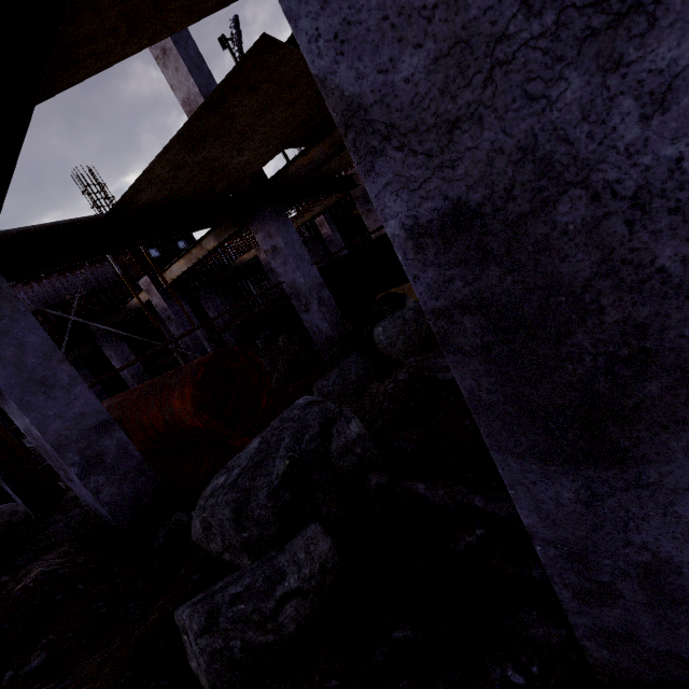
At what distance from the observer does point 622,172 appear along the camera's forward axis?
0.63 m

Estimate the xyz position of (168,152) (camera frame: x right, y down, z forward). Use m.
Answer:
(-2.02, -2.20, 3.95)

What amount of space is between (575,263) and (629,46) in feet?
1.17

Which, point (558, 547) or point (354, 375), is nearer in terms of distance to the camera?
point (558, 547)

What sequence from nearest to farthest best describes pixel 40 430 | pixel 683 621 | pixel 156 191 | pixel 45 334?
1. pixel 683 621
2. pixel 40 430
3. pixel 45 334
4. pixel 156 191

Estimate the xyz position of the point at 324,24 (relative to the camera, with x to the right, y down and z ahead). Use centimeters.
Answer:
(-4, -69, 74)

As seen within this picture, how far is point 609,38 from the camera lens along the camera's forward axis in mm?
563

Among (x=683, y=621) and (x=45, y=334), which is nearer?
(x=683, y=621)

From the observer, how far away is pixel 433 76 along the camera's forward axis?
69cm

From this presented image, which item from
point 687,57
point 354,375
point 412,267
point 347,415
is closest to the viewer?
point 687,57

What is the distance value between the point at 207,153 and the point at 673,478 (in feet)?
17.2

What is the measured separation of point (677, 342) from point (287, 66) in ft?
13.9

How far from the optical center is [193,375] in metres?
4.82

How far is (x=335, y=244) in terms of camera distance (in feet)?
59.0

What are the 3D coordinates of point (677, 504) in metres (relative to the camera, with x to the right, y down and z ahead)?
(0.84, 0.40, 0.86)

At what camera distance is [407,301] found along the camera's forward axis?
909 cm

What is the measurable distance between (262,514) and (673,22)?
108 inches

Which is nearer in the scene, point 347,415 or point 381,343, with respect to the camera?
point 347,415

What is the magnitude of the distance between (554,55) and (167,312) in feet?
36.8

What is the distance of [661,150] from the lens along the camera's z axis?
595 millimetres

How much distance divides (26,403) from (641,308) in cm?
487

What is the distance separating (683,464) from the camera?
0.82 m

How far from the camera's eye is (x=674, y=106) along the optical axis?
57 centimetres
